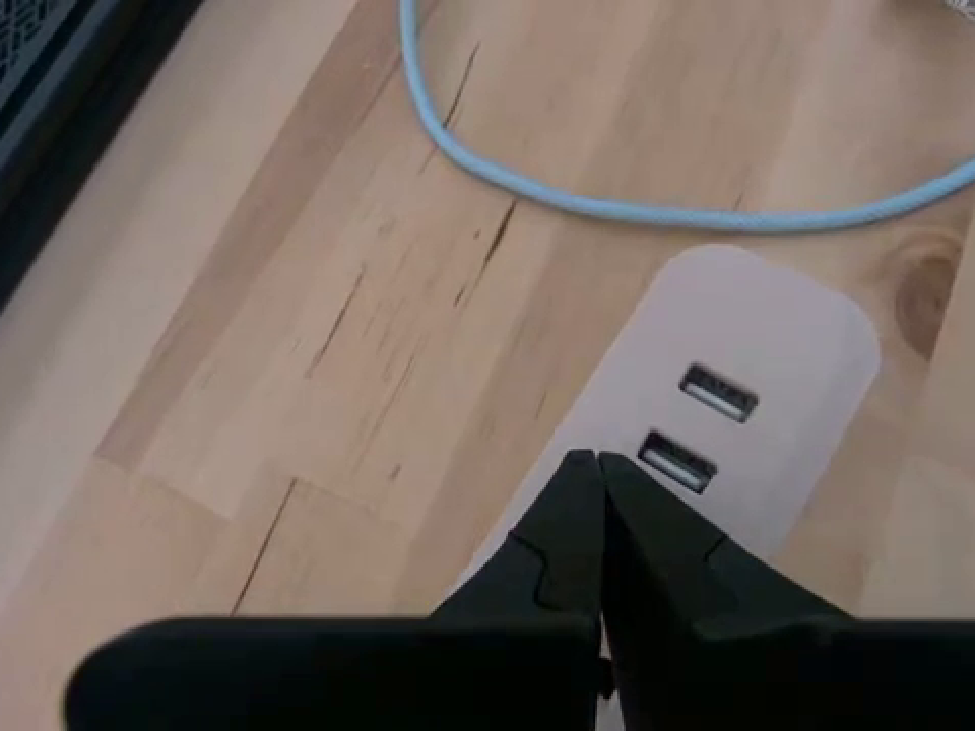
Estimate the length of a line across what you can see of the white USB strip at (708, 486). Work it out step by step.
Physical size ≈ 5.0 cm
Opposite edges: (577, 399), (784, 536)
Size in pixels = sqrt((784 - 577)^2 + (536 - 399)^2) = 248 px
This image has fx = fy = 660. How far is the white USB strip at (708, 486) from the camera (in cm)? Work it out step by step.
Distance from the camera = focal length * physical size / size in pixels = 660 * 5.0 / 248 = 13.3 cm
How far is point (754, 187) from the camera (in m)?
0.15
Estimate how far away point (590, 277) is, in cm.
15.0
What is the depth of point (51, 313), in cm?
17.2
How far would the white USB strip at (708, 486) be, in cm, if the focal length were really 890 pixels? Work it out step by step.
Distance from the camera = focal length * physical size / size in pixels = 890 * 5.0 / 248 = 17.9 cm
